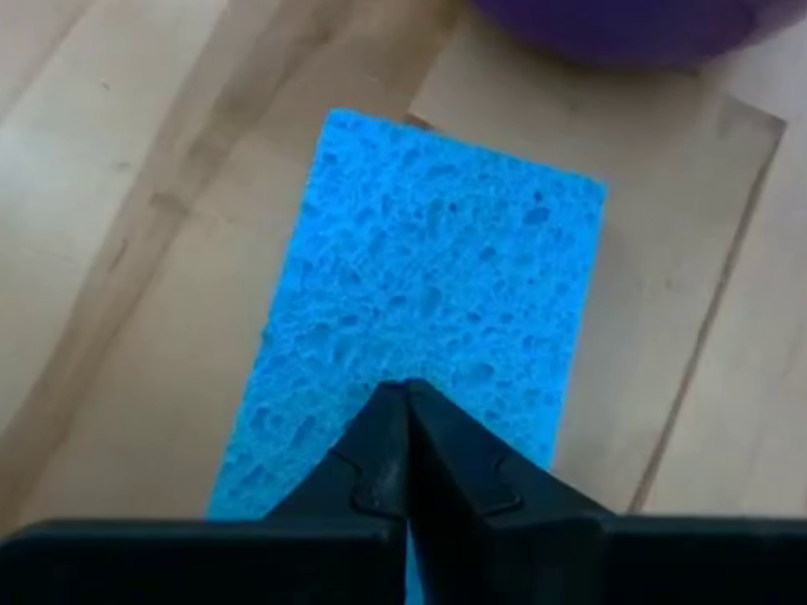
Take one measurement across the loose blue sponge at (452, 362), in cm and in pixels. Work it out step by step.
Actual size ≈ 5.7 cm
Edge pixels: (270, 310), (564, 394)
Size in the image = sqrt((564 - 270)^2 + (394 - 310)^2) = 306 px
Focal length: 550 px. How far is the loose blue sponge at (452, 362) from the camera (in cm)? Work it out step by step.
Distance from the camera = focal length * actual size / size in the image = 550 * 5.7 / 306 = 10.2 cm
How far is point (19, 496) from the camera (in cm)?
11.4
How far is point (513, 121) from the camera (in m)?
0.134
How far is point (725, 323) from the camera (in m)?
0.124
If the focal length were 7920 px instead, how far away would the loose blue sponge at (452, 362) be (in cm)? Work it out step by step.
Distance from the camera = focal length * actual size / size in the image = 7920 * 5.7 / 306 = 147.5 cm
